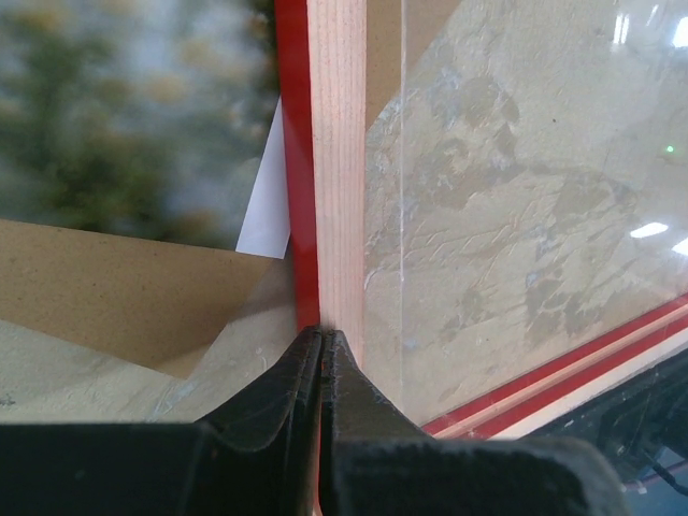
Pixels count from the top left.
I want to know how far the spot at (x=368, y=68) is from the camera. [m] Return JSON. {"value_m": 0.14}
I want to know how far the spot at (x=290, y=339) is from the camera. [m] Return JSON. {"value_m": 0.17}
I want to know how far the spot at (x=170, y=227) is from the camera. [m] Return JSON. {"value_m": 0.13}
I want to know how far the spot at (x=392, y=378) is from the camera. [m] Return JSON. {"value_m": 0.21}
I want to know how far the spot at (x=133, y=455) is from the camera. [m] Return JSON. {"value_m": 0.03}
